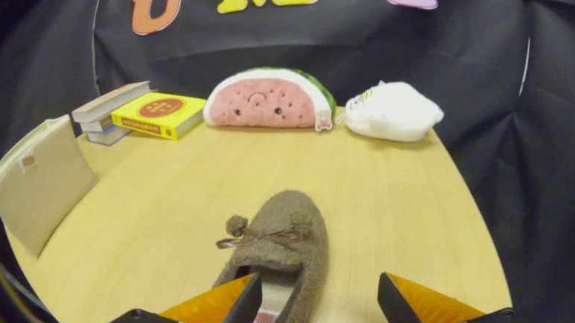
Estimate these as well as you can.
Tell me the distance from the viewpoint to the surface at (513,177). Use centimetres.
52.5 centimetres

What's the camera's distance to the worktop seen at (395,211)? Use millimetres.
297 millimetres

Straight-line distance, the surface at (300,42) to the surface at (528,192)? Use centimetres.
92.8 centimetres

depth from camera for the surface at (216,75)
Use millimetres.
800 millimetres

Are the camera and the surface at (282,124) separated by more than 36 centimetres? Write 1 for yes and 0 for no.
1

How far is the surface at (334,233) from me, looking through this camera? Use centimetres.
27.9 centimetres

